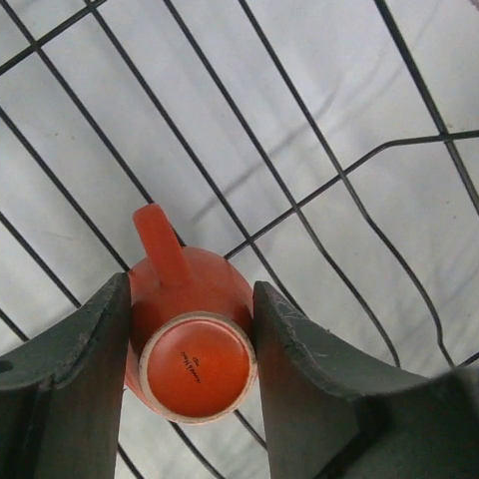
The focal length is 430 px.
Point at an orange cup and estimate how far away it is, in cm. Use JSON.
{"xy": [190, 374], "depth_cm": 12.5}
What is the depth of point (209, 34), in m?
0.198
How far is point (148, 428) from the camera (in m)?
0.227
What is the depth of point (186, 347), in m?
0.124
